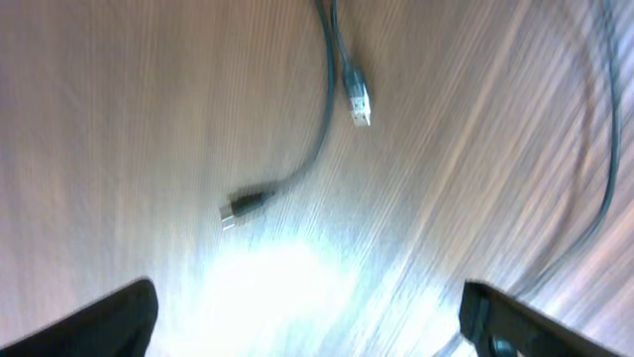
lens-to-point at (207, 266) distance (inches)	11.9
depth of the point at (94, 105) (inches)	10.5
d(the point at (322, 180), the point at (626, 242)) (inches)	7.9
